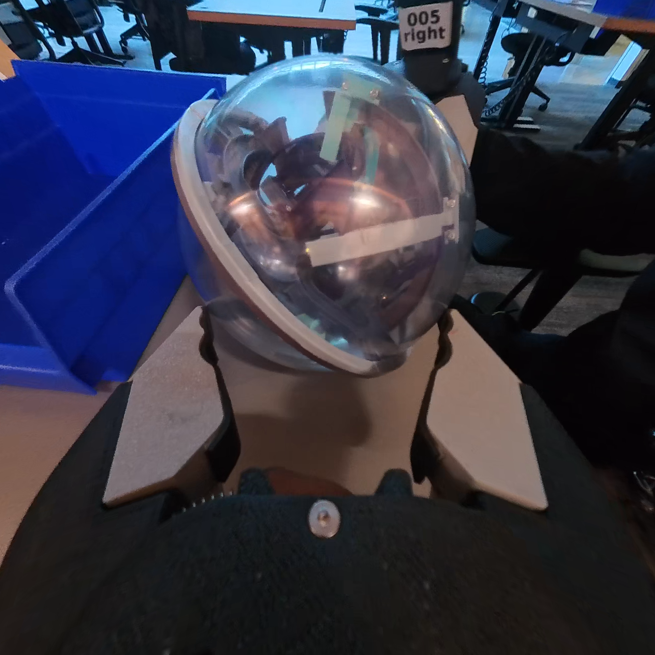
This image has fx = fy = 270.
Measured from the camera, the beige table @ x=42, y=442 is seventeen centimetres away.
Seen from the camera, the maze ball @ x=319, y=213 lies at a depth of ten centimetres.
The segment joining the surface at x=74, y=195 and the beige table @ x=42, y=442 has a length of twenty-nine centimetres.
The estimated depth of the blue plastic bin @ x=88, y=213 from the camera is fourteen centimetres.
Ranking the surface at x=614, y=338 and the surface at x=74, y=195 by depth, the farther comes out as the surface at x=74, y=195.
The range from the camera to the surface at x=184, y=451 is six centimetres.
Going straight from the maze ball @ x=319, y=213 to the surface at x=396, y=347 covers six centimetres.
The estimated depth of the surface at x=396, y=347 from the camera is eleven centimetres.
